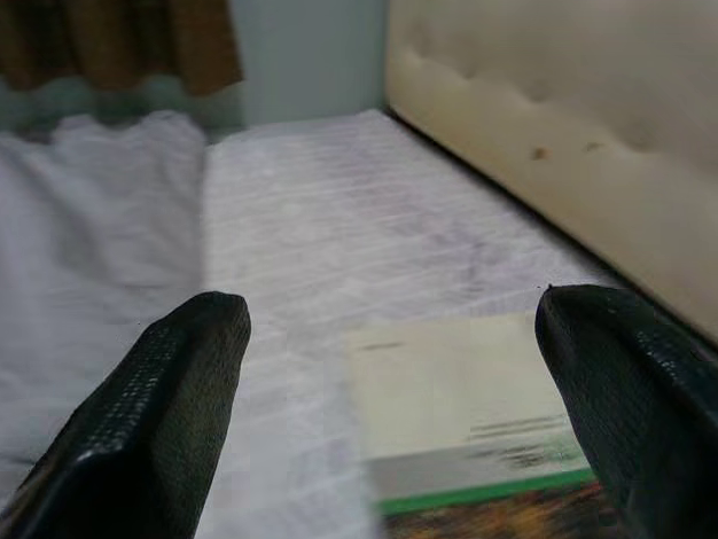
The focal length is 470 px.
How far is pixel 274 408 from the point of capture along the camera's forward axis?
0.403 meters

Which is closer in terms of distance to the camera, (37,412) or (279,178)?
(37,412)

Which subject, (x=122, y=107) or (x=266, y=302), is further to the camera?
(x=122, y=107)

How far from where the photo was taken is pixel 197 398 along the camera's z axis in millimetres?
72

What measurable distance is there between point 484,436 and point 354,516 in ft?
0.416

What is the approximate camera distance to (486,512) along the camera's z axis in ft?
1.096

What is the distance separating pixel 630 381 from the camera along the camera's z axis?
0.068 m

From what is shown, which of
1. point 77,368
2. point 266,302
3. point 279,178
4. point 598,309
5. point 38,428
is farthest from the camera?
point 279,178

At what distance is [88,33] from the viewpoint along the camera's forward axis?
30.29 inches

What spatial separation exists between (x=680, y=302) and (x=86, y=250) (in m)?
0.651

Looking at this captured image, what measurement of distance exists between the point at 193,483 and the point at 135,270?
0.502 m

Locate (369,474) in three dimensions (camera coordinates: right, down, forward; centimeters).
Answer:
(0.8, 15.7, 35.5)

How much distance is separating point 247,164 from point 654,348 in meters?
0.822

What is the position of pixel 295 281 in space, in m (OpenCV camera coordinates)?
(-0.076, 0.014, 0.557)

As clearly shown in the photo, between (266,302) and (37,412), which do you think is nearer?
(37,412)

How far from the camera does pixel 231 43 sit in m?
0.828

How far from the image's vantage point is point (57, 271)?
50.1 cm

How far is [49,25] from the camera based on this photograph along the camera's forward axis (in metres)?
0.786

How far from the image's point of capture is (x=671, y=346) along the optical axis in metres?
0.066

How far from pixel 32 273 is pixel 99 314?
13.2 centimetres

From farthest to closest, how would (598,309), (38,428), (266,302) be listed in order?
(266,302) > (38,428) > (598,309)

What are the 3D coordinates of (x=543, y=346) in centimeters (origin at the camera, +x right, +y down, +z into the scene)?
(4.0, 1.7, 10.1)

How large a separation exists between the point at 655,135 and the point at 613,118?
0.058m
